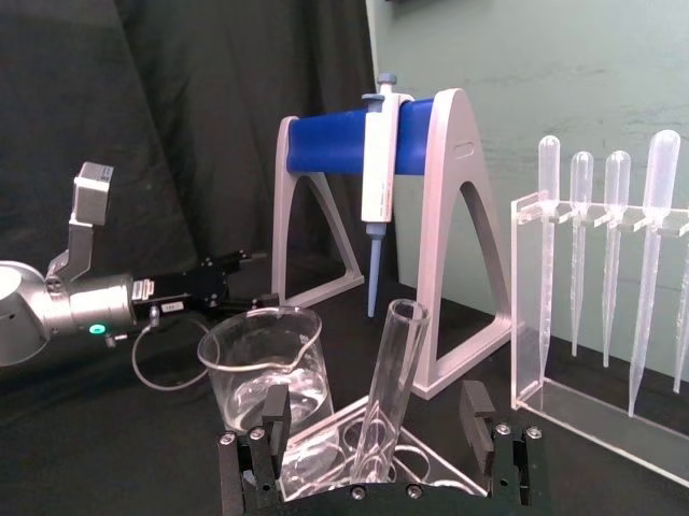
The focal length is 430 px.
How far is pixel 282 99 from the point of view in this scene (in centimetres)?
92.0

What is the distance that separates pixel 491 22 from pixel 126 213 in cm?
75.7

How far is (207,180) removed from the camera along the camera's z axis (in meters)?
0.894

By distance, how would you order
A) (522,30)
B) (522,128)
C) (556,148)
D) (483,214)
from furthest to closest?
(522,128) > (522,30) > (483,214) > (556,148)

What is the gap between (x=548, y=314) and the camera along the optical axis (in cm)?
35.3

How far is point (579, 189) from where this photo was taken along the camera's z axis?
29.4cm

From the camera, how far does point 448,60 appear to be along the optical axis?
82.8cm

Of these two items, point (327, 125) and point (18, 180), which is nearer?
point (327, 125)

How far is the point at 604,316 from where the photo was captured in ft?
1.042

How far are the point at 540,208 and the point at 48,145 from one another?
2.598 ft

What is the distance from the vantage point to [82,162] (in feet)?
2.489

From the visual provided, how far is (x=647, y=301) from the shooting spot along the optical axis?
11.69 inches

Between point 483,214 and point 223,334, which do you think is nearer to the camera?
point 223,334

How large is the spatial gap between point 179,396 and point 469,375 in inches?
12.58

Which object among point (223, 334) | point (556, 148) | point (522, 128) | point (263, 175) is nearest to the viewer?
point (556, 148)

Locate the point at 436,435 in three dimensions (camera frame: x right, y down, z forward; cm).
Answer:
(8.1, 15.6, 37.1)

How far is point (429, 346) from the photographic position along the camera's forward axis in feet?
1.313

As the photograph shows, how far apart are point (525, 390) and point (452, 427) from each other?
0.248ft

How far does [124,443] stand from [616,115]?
768 mm

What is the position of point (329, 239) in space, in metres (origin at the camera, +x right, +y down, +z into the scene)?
(-0.036, -0.051, 1.096)

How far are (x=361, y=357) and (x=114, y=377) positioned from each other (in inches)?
12.22

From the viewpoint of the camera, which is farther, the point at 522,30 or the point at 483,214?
the point at 522,30

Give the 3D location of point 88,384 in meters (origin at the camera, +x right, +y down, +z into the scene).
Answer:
(-0.317, 0.156, 0.523)
